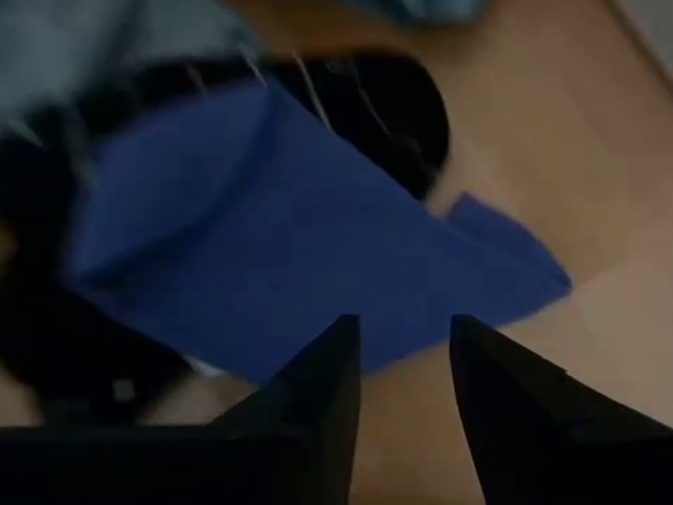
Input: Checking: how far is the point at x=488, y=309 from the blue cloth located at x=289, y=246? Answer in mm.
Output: 72 mm
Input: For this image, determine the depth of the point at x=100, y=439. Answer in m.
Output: 0.036 m
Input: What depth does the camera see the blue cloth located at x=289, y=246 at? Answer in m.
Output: 0.156 m
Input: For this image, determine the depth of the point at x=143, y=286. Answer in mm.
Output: 154 mm
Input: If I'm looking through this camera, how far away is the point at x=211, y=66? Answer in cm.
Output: 16.2 cm
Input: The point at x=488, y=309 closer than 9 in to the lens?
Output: Yep
